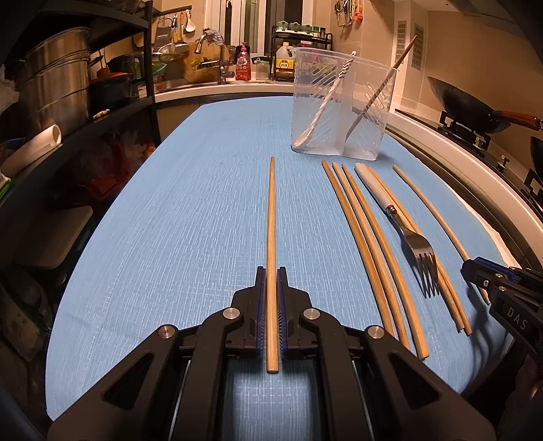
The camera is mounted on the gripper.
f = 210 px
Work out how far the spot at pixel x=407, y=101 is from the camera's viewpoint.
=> I'd say 83.4 centimeters.
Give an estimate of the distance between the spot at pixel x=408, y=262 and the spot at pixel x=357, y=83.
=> Somewhere around 23.6 centimeters.
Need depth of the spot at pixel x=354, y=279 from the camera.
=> Around 13.1 centimeters.
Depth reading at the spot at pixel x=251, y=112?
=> 49.1 centimeters, roughly.
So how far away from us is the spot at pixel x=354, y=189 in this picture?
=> It's roughly 21.8 centimeters from the lens.
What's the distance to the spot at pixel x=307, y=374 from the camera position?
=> Approximately 8.5 centimeters.
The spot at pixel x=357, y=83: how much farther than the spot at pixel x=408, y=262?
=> My estimate is 8.1 centimeters.
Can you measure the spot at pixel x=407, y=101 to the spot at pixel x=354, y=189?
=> About 110.0 centimeters, straight-line.
